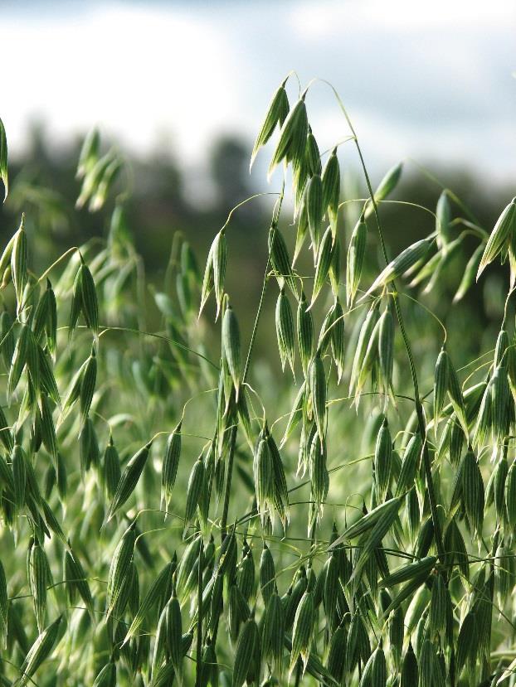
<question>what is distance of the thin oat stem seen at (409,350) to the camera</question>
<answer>28.4 cm.</answer>
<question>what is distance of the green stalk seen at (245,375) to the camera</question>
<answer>31.3 cm.</answer>
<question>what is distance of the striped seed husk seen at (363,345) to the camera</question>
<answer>31.5 cm.</answer>
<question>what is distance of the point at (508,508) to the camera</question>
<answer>31.7 cm.</answer>
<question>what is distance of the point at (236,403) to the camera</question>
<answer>31.1 cm.</answer>
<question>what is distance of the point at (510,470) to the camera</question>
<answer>32.3 cm.</answer>
